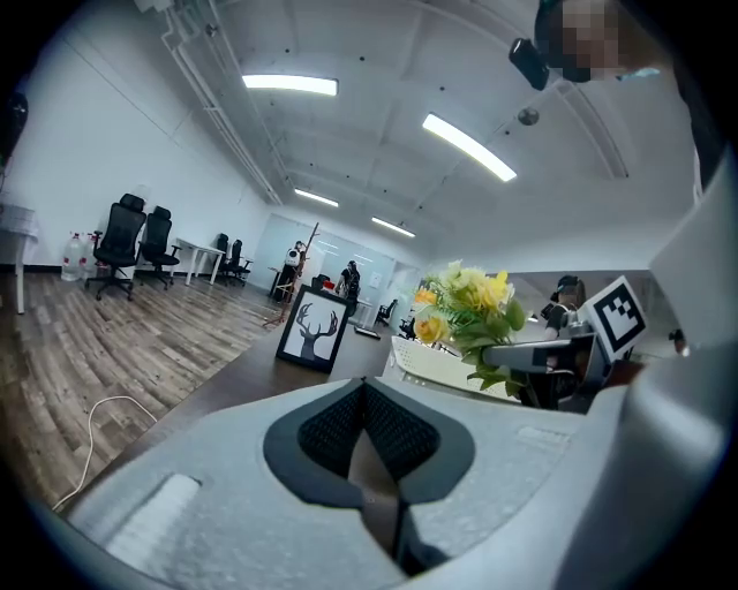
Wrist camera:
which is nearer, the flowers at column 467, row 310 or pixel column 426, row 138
The flowers at column 467, row 310
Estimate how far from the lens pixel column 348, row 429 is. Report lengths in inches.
Approx. 3 in
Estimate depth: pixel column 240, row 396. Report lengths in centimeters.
Approx. 23 cm
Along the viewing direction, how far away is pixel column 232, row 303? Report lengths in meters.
Approx. 2.69 m
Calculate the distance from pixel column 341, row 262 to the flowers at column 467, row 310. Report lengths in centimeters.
Approx. 500 cm
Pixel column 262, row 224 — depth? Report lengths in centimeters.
Approx. 482 cm
